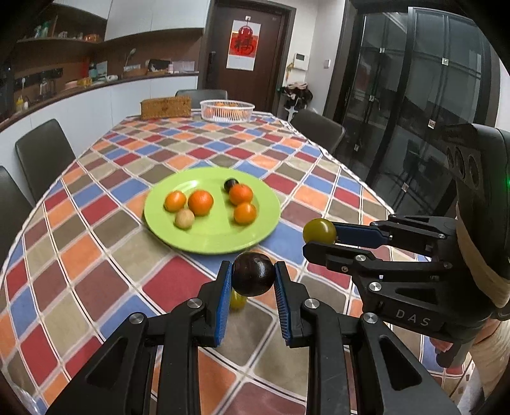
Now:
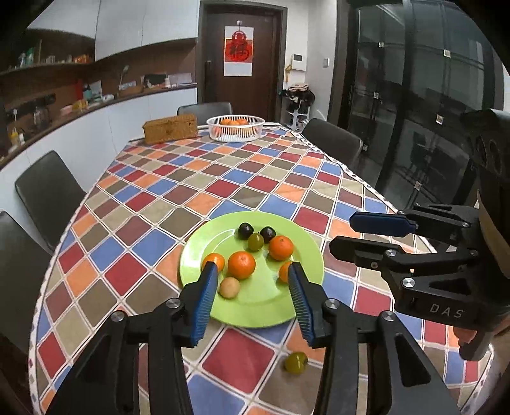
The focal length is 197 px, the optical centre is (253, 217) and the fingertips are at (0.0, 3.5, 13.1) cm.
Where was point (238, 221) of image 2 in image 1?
[208, 174]
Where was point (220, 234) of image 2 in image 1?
[188, 182]
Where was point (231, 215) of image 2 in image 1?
[202, 169]
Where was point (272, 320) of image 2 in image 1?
[217, 248]
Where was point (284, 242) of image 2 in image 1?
[244, 189]
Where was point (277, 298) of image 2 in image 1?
[228, 234]
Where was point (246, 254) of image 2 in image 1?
[206, 193]
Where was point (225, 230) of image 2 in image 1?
[193, 180]
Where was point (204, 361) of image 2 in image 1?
[146, 282]
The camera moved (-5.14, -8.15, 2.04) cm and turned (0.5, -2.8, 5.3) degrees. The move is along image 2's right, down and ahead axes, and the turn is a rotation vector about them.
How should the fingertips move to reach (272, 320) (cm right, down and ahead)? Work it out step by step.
Same point in image 1: (217, 248)
Lens distortion: too large to triangulate
Depth ≈ 21.5 cm
Right of the camera ≈ 2.3 cm
Down from the camera ≈ 12.6 cm
Offset = (right, down, depth) − fingertips = (2.3, 12.6, 21.5) − (0.0, 3.5, 13.1) = (2.3, 9.1, 8.4) cm
Between the fingers? no
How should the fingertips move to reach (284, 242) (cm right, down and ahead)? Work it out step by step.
Same point in image 1: (244, 189)
Lens distortion: small
With the camera's turn undone = (244, 189) rotated by (-0.5, 2.8, -5.3) degrees = (251, 191)
Parallax in y = 191 − 242 = -51 px
Pixels from centre = 191 − 217 = -26 px
Depth = (focal length × move down − pixels from centre × move ahead) ÷ parallax = (197 × (-8.15) − (-26) × 2.04) ÷ (-51) = (-1605.55 − (-53.04)) ÷ (-51) = -1552.51 ÷ (-51) = 30.4 cm
Right of the camera ≈ 5.0 cm
Down from the camera ≈ 4.0 cm
Offset = (right, down, depth) − fingertips = (5.0, 4.0, 30.4) − (0.0, 3.5, 13.1) = (5.0, 0.5, 17.3) cm
Between the fingers? no
